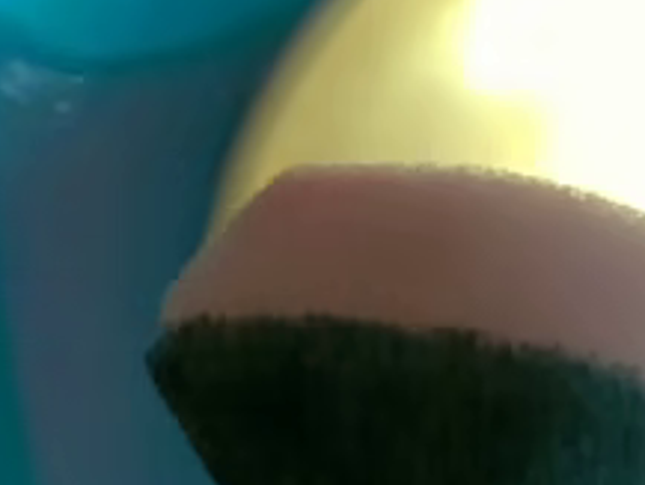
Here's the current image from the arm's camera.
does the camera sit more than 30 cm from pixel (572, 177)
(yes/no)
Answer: no
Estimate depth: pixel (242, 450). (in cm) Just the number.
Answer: 6.9
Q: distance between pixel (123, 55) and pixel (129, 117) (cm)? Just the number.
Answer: 1.1
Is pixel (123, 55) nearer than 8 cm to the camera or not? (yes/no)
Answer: no
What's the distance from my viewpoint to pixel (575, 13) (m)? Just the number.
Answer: 0.179
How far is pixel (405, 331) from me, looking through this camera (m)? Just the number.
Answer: 0.061
